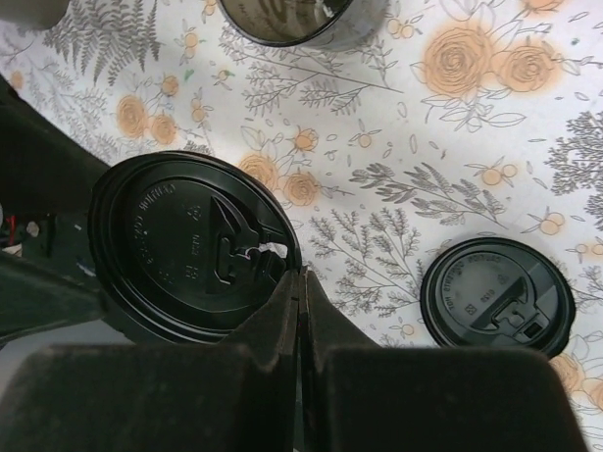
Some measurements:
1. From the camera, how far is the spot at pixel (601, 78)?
21.6 centimetres.
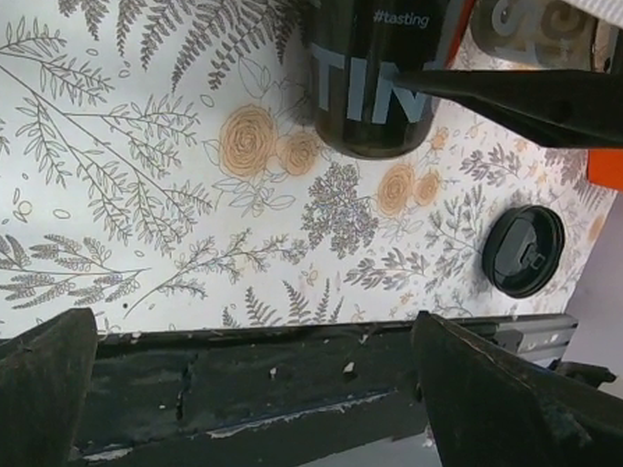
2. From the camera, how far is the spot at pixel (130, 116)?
24.5 centimetres.
